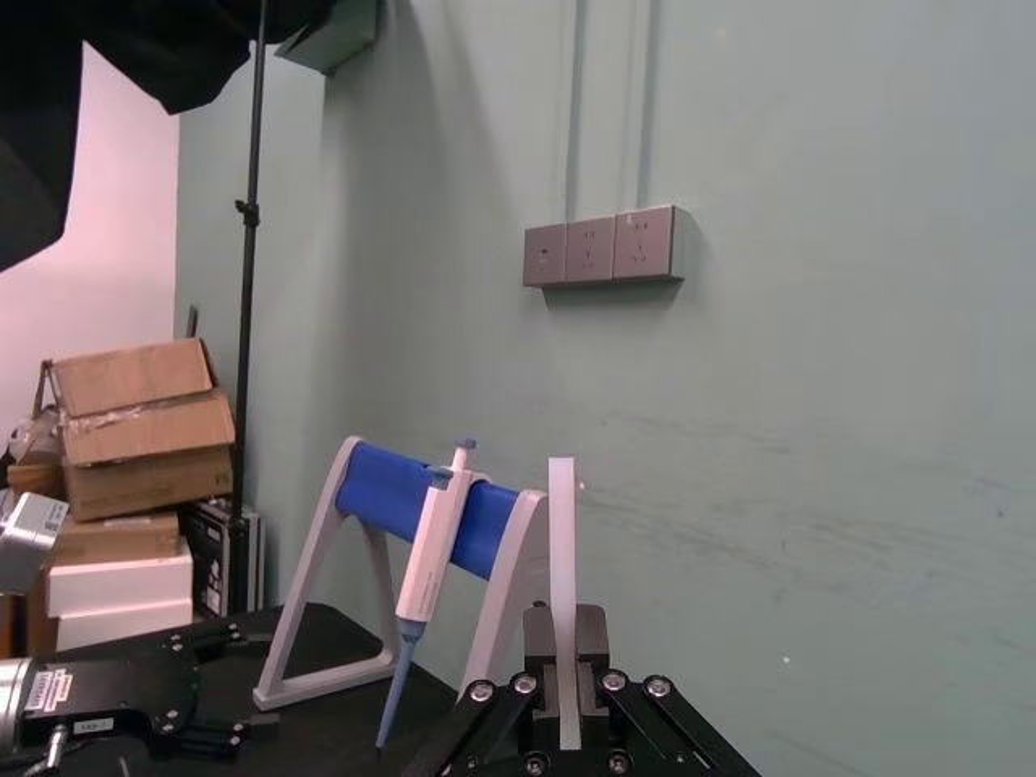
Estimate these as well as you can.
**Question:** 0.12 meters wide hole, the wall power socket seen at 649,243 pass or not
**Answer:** Yes.

